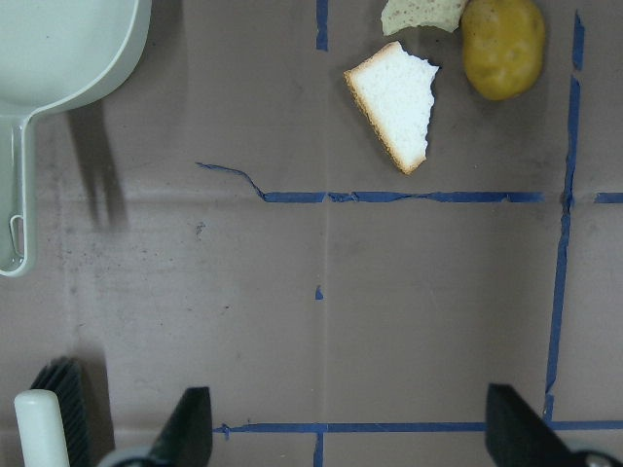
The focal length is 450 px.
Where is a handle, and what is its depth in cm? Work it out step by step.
Position in the image: (18, 233)
Endpoints: (18, 116), (18, 275)
Size in pixels = 275 - 116 = 159 px
Actual size ~ 12.7 cm
Depth = focal length * actual size / size in pixels = 450 * 12.7 / 159 = 35.9 cm
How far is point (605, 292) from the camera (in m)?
0.453
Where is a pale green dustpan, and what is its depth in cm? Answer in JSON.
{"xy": [68, 51], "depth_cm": 41.0}
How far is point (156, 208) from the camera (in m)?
0.435
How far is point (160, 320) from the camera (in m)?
0.452
